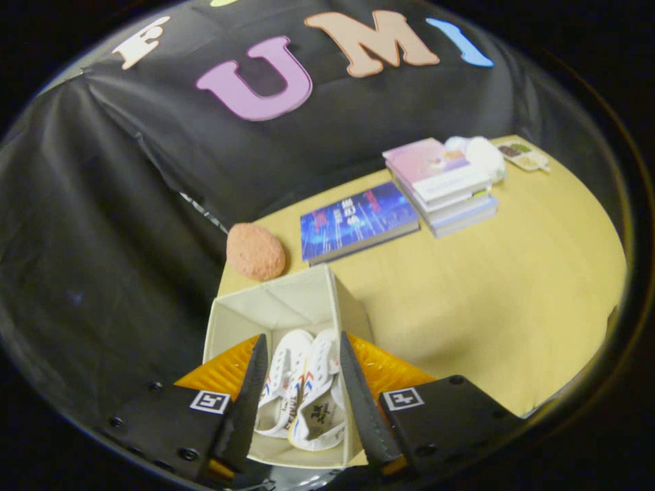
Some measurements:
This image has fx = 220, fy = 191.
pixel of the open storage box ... column 275, row 310
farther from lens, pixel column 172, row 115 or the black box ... not in this picture
